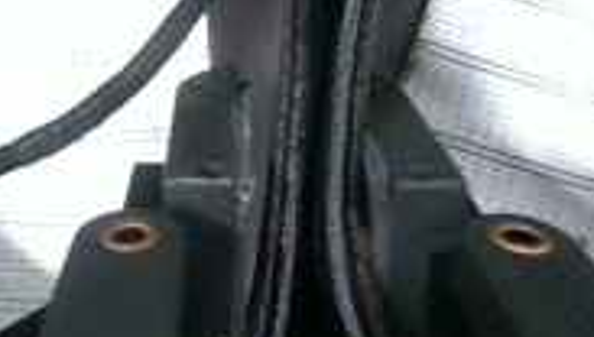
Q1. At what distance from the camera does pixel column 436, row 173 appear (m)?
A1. 0.080 meters

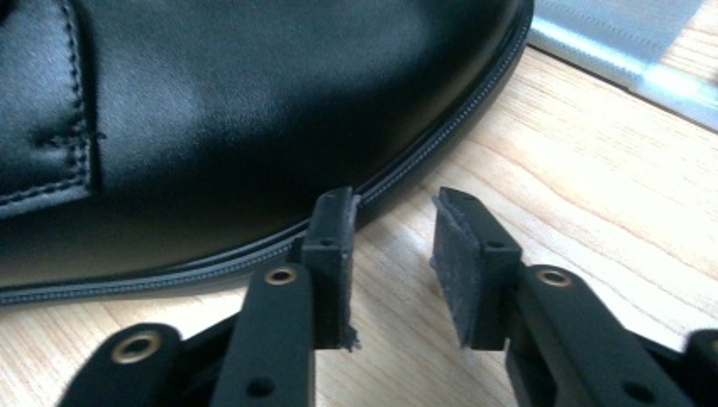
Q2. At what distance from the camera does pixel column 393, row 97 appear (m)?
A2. 0.094 meters

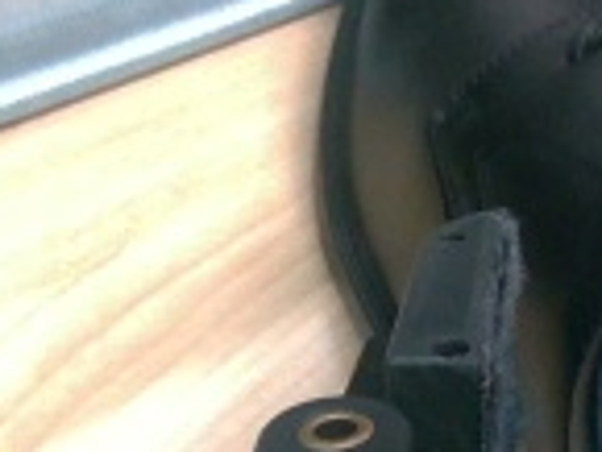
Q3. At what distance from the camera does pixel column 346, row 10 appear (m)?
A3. 0.254 meters

